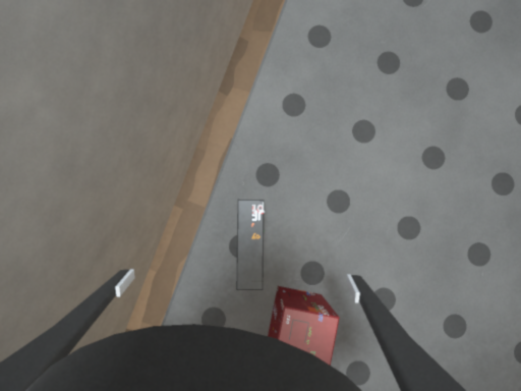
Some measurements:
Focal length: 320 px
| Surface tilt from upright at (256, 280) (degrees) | 88 deg |
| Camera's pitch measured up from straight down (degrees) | 3 deg |
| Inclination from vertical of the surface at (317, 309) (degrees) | 1 deg |
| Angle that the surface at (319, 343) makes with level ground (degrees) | 0 deg |
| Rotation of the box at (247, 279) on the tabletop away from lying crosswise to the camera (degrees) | 89 deg |
